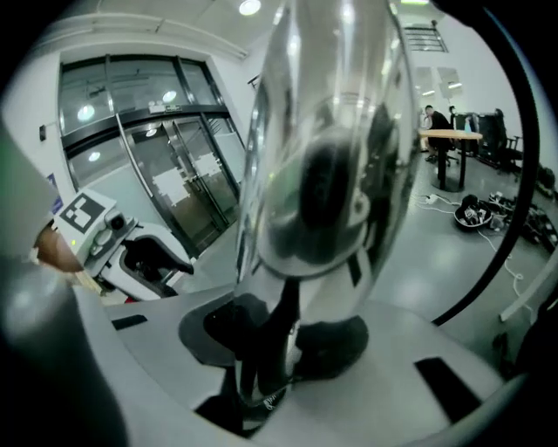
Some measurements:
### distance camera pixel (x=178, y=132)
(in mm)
1852 mm

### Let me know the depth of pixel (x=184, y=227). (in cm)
198.9 cm

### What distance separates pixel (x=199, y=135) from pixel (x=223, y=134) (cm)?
76.3 cm

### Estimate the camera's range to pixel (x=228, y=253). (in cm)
187.6 cm

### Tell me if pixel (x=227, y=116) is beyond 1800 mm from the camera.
yes

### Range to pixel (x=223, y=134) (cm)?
286.7 cm

